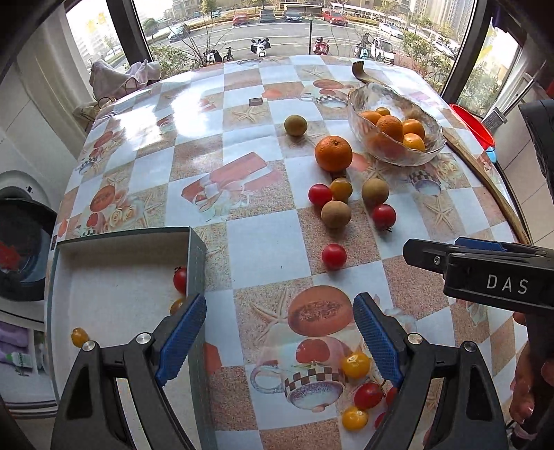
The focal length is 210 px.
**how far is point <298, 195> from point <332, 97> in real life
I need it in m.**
0.197 m

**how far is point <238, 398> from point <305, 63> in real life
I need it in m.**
0.508 m

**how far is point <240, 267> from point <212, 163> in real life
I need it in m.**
0.126 m

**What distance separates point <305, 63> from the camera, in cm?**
31.4 cm

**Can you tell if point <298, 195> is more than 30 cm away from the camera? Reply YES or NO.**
NO

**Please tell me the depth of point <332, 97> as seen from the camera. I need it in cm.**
27.2 cm

